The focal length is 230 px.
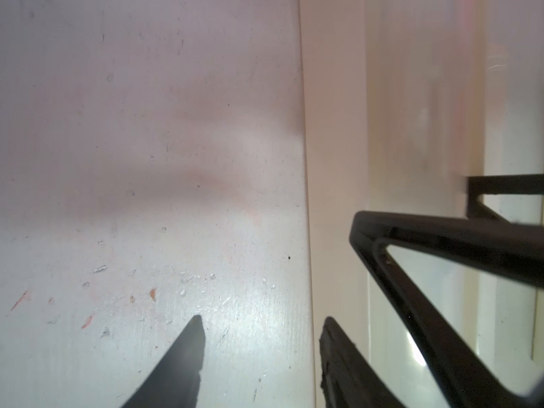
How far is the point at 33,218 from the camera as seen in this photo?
12.2cm

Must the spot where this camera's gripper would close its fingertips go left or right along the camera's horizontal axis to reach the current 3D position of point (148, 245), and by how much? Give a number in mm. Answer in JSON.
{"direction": "left", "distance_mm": 74}

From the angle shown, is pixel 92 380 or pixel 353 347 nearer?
pixel 353 347

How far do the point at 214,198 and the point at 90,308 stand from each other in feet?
0.323

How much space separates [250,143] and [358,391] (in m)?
0.135

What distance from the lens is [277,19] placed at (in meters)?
0.158

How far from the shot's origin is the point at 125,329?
143 millimetres

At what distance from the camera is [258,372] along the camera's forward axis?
0.581 feet

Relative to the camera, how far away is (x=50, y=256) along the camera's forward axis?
12.6cm

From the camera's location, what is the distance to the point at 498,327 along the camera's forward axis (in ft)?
0.880

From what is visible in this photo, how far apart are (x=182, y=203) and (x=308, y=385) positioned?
17.3 centimetres

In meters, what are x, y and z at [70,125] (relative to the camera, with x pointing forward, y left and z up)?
(0.124, 0.116, 0.042)

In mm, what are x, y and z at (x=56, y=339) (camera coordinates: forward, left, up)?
(131, 129, -76)

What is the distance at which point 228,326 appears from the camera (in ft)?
0.545

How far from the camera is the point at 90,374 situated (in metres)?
0.138

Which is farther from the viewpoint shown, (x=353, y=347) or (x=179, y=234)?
(x=179, y=234)

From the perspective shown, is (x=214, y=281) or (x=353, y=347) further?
(x=214, y=281)

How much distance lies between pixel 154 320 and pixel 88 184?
9.1 centimetres

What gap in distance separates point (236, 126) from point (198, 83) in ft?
0.113

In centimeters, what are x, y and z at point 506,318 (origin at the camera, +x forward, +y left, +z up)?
(27.1, -26.1, -12.0)

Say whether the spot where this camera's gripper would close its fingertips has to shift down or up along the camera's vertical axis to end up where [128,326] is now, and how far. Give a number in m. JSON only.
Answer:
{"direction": "down", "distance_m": 0.025}

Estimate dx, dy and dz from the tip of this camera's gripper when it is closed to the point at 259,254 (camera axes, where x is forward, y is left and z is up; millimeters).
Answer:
(73, 4, 14)

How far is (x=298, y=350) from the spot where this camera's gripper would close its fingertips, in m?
0.112

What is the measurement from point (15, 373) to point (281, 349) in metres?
0.167

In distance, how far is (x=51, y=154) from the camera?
4.81 inches
